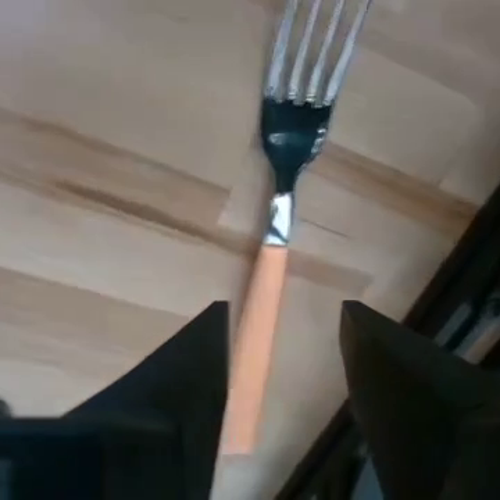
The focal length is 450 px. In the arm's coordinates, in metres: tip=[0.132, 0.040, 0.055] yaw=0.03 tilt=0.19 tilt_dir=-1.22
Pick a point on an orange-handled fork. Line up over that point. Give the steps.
Orange-handled fork: at (297, 99)
Where the gripper would land: (272, 208)
Error right in the image: about 0.008 m
Error up in the image: about 0.038 m
Image right, in the arm's axes = (cos(yaw), sin(yaw)) = (cos(0.03), sin(0.03)) = (1.000, 0.030)
Image up, in the arm's axes = (-sin(yaw), cos(yaw)) = (-0.030, 1.000)
Move = error right * image right + error up * image up = 0.008 * (1.000, 0.030) + 0.038 * (-0.030, 1.000) = (0.007, 0.038) m
Goal = tip + move = (0.132, 0.040) + (0.007, 0.038) = (0.139, 0.078) m
Distance to move = sqrt(0.007^2 + 0.038^2) = 0.039 m
Lined up before moving (within 0.02 m)? 0.039 >= 0.02, so no
